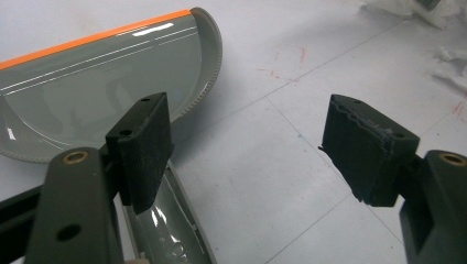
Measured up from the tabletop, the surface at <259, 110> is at 0.00 m.
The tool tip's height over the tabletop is 0.06 m.
